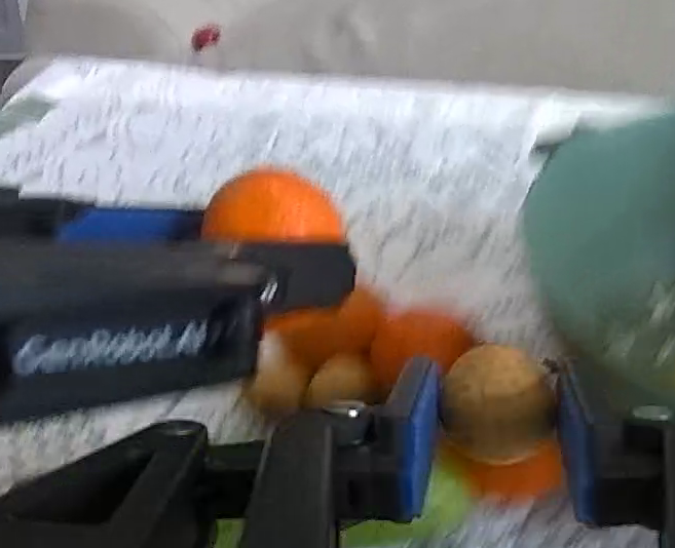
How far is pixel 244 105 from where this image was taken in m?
0.617

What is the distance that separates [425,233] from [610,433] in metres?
0.309

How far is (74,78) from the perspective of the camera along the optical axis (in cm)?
77.1

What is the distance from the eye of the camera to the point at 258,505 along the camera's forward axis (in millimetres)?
79

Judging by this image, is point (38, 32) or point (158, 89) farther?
point (38, 32)

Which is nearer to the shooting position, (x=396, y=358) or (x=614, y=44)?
(x=396, y=358)

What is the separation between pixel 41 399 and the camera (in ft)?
0.323

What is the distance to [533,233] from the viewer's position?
0.243 m

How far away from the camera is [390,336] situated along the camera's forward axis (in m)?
0.283

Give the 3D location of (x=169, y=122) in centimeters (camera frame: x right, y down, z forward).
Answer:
(-14.0, -11.9, 61.1)

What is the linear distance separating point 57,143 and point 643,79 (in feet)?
1.583

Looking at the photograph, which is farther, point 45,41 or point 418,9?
point 45,41

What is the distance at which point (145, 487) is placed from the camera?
0.085 m

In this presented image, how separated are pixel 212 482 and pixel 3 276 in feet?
0.125

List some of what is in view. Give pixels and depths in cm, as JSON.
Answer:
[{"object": "small brown fruit", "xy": [497, 399], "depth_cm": 13.1}]

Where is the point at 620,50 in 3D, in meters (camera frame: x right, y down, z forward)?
(0.234, -0.187, 0.596)

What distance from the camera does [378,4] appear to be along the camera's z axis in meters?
0.790

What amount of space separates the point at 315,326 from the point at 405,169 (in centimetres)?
19.8
